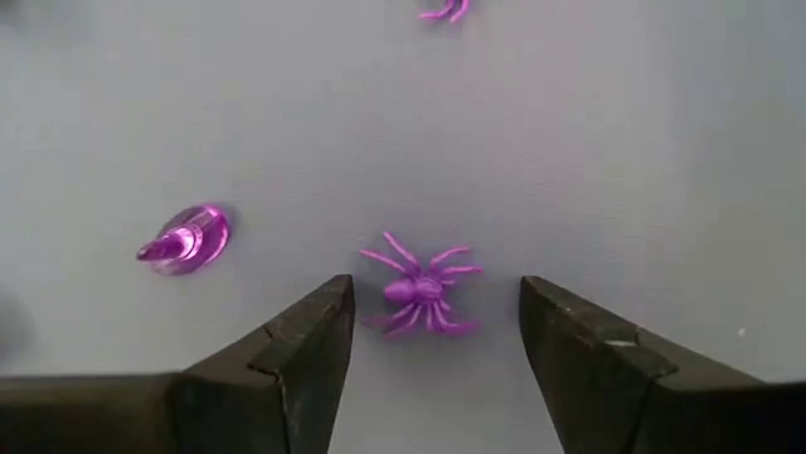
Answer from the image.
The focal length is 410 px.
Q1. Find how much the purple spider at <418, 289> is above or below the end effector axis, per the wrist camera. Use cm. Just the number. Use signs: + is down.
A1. -0.3

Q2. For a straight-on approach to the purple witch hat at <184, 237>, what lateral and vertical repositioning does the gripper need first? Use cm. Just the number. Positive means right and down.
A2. [-6.4, -1.7]

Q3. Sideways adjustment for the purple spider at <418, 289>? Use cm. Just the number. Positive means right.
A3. -0.6

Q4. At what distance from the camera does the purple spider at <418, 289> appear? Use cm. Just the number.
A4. 10.6

